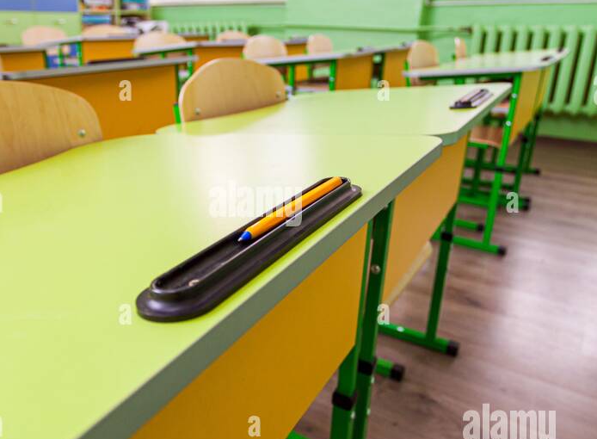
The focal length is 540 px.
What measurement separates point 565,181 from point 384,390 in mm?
2626

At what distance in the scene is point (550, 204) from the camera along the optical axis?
10.4ft

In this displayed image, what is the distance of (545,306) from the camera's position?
6.72 feet

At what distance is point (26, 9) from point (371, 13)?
3291 mm

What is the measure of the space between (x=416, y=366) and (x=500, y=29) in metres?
3.76

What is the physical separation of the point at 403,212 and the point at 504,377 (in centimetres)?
81

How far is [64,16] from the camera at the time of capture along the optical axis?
18.2 ft

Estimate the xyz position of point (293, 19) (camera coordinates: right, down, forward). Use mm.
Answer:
(-65, -1935, 5388)

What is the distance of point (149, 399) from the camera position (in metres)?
0.32

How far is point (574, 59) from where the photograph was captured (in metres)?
4.45

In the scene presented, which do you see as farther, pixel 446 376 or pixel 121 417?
pixel 446 376

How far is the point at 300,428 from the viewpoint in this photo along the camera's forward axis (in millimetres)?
1403

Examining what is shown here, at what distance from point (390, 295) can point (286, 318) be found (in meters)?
0.60

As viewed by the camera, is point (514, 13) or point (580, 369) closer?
point (580, 369)

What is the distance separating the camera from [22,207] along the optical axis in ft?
2.03

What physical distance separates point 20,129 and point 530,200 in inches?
116

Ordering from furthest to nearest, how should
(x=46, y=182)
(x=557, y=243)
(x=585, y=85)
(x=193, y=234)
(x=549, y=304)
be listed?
(x=585, y=85) → (x=557, y=243) → (x=549, y=304) → (x=46, y=182) → (x=193, y=234)

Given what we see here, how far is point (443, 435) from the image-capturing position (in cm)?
141

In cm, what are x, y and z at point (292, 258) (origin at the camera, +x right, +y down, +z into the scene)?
(-1, 4, 49)

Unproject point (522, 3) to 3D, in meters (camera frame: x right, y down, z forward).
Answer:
(1.77, -1.71, 4.57)

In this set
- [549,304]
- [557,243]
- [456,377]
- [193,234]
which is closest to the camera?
[193,234]

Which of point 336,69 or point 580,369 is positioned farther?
point 336,69

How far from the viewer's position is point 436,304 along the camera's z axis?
1733mm
